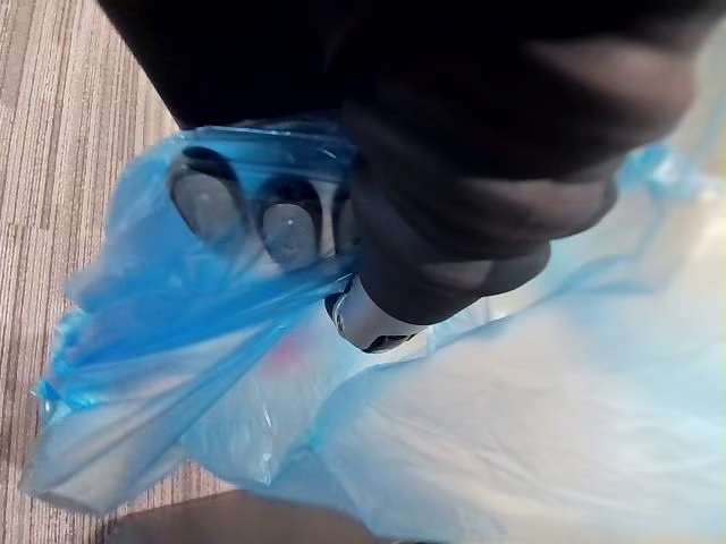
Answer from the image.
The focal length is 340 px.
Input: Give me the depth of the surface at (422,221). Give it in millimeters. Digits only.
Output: 96
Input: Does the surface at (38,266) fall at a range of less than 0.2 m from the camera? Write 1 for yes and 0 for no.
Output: 0
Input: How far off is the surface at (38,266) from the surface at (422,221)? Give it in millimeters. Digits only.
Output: 567
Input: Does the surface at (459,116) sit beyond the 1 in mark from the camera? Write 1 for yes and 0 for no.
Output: 1
